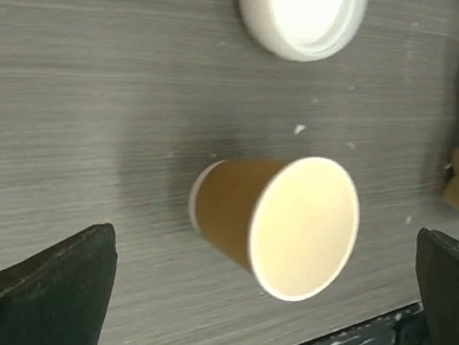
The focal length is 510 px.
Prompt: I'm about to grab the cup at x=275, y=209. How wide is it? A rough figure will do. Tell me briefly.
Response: Around 106 mm across.

